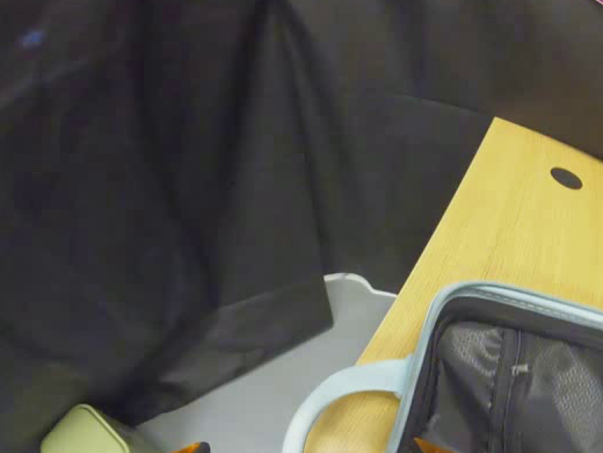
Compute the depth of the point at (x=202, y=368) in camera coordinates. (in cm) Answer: Roughly 81.6 centimeters.
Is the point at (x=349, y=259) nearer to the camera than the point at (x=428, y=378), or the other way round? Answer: The point at (x=428, y=378).
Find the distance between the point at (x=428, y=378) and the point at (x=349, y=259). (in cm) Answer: Roughly 81.4 centimeters.
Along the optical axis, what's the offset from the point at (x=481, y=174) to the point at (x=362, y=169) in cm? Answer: Roughly 32.7 centimeters.
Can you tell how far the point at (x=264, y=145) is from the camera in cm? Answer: Roughly 65.6 centimeters.
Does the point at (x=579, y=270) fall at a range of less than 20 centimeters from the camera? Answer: No.
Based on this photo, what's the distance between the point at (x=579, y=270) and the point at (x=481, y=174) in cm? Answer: Roughly 19.7 centimeters.
